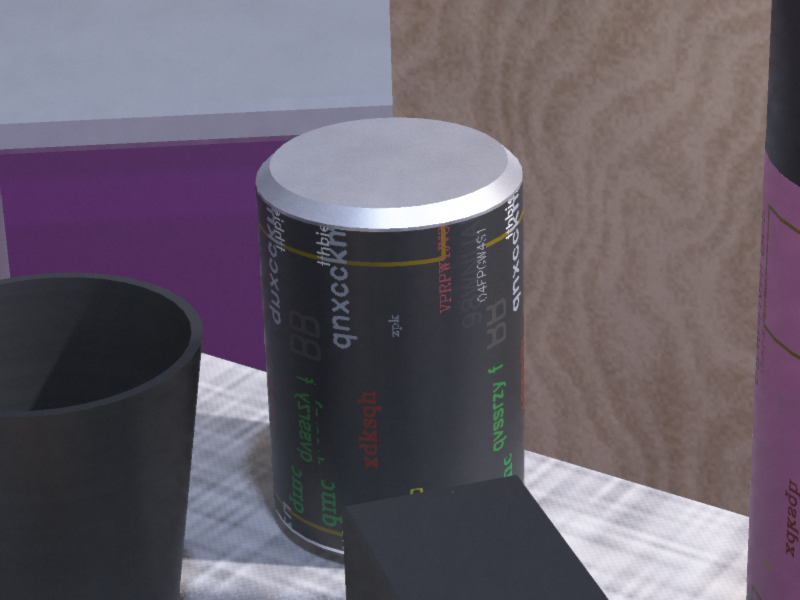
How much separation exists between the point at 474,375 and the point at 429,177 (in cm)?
5.6

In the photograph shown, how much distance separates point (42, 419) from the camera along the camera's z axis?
574mm

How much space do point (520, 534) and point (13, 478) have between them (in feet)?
0.42

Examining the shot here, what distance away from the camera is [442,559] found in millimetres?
539

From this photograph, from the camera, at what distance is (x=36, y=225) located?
2547 mm

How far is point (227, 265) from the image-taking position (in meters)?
2.44

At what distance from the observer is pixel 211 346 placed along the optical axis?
2272 mm

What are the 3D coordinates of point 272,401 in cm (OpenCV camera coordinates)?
(-3.6, 2.9, 67.0)

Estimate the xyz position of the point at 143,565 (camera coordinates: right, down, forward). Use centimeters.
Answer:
(-6.7, 6.9, 61.3)

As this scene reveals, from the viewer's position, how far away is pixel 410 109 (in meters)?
0.92

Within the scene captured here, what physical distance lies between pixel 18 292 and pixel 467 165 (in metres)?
0.13

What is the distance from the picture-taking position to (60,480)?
0.58 m

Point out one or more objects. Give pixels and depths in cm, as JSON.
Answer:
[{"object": "can", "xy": [390, 315], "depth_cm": 63.1}]

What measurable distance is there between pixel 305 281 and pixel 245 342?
1.65 meters

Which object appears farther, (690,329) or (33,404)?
(690,329)

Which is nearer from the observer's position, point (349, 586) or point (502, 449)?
point (349, 586)

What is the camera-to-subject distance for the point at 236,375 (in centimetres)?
77.7

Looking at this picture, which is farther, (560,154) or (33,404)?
(560,154)
